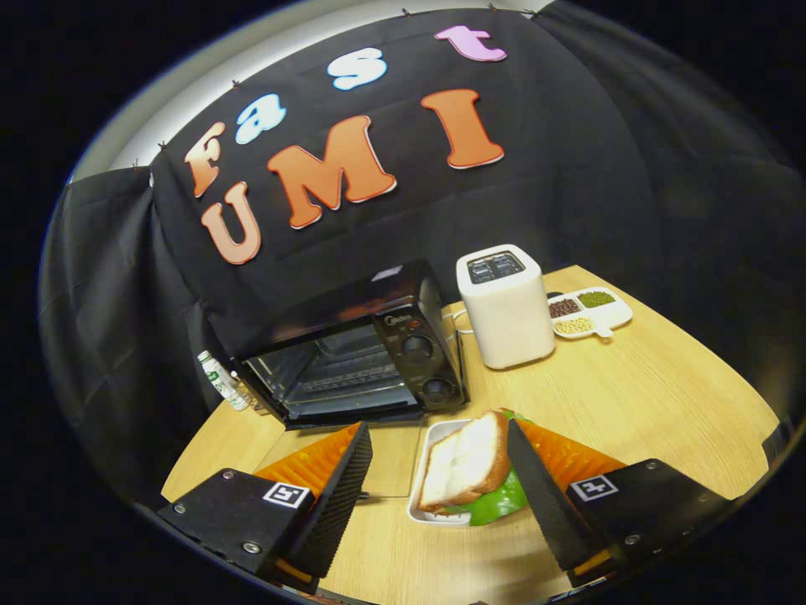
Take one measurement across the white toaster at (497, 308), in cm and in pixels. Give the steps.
Physical size ≈ 10.7 cm
Endpoints: (468, 317), (546, 295)
Size in pixels = √((546 − 468)² + (317 − 295)²) = 81 px
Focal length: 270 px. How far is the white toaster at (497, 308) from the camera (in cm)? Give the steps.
Distance from the camera = focal length × physical size ÷ size in pixels = 270 × 10.7 ÷ 81 = 35.7 cm
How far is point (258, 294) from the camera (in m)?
0.788
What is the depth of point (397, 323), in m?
0.272
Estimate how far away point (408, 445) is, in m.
0.313
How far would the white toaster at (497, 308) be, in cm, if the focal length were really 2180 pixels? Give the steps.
Distance from the camera = focal length × physical size ÷ size in pixels = 2180 × 10.7 ÷ 81 = 288.0 cm
